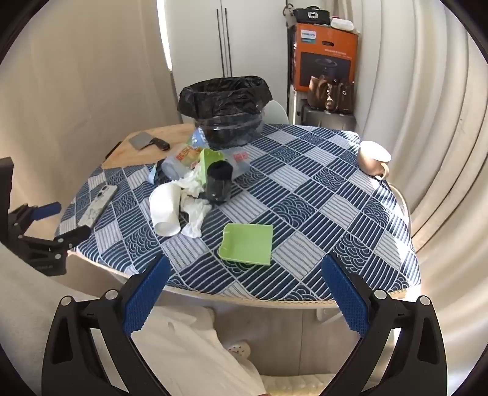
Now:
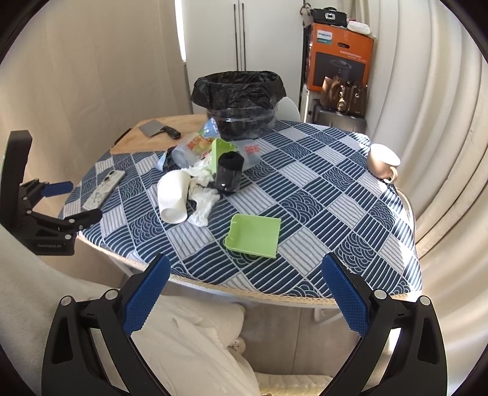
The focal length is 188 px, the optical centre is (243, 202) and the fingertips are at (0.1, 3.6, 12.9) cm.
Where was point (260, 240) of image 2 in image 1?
[254, 248]
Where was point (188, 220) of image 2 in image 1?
[181, 232]
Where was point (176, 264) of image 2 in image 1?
[173, 276]
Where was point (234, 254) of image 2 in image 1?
[229, 264]
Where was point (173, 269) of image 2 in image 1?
[170, 281]
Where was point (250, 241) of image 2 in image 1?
[243, 250]
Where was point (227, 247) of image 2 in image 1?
[221, 257]
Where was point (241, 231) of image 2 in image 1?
[234, 241]
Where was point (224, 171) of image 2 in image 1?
[213, 182]
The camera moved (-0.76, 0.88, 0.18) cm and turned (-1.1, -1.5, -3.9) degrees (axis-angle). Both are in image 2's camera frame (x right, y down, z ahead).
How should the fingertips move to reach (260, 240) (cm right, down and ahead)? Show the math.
Match in image 1: (254, 248)
Lens distortion: small
Corrected for the turn = (254, 248) rotated by (1.1, 1.5, 3.9) degrees = (256, 245)
Disparity in y = 245 - 240 = 5 px, too small to triangulate
Depth by eye ≈ 31.7 cm
Right of the camera ≈ 3.0 cm
Down from the camera ≈ 6.5 cm
Offset = (right, down, depth) - fingertips = (3.0, 6.5, 31.7) - (0.1, 3.6, 12.9) = (2.9, 2.9, 18.8) cm
Between the fingers? no
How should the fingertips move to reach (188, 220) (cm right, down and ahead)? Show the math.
Match in image 1: (181, 232)
Lens distortion: small
Corrected for the turn = (181, 232) rotated by (1.1, 1.5, 3.9) degrees = (185, 224)
Disparity in y = 224 - 220 = 4 px, too small to triangulate
Depth by eye ≈ 35.3 cm
Right of the camera ≈ -10.6 cm
Down from the camera ≈ 3.4 cm
Offset = (right, down, depth) - fingertips = (-10.6, 3.4, 35.3) - (0.1, 3.6, 12.9) = (-10.7, -0.2, 22.4) cm
Between the fingers? no
